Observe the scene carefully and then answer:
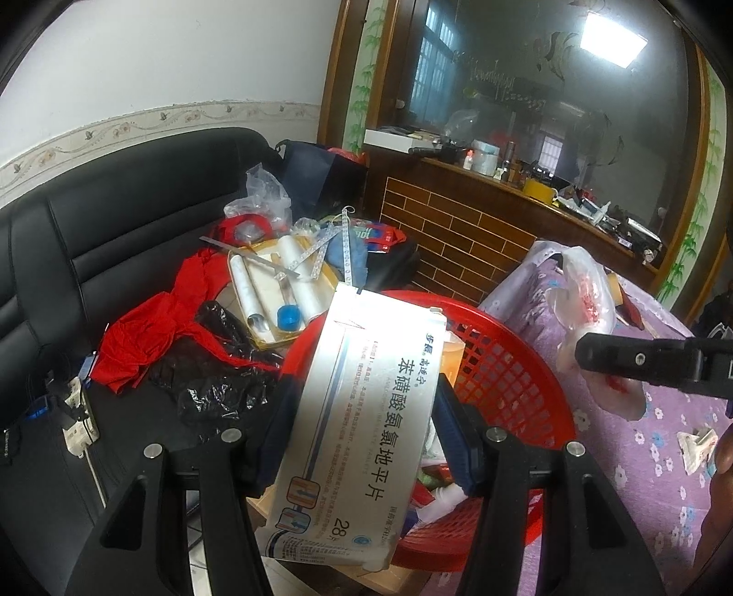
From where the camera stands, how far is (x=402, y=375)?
0.107 meters

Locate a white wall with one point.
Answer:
(183, 60)

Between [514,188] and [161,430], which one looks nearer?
[161,430]

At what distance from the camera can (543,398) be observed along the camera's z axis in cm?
18.4

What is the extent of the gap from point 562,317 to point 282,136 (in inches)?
55.97

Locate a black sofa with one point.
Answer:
[115, 220]

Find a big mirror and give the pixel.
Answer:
(550, 92)

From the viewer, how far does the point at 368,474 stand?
0.088m

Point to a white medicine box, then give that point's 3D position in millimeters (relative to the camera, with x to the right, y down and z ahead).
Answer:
[367, 413], at (1, 40, 100)

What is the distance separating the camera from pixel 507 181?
0.811 meters

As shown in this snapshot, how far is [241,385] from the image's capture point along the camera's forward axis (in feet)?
1.663

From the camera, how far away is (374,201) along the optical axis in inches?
42.86

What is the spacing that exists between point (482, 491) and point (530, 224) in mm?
896

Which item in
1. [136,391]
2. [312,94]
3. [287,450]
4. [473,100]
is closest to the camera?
[287,450]

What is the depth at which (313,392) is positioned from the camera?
0.103m

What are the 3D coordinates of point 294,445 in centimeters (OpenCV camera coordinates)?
(-2.6, 5.1, 9.2)

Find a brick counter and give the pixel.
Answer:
[467,234]

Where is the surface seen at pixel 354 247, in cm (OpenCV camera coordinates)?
(-3.1, -18.1, 85.5)

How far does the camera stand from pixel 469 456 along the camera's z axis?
69 millimetres

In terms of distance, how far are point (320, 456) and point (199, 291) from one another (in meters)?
0.722

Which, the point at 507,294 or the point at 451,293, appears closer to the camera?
the point at 507,294

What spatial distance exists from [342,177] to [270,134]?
1.738 feet
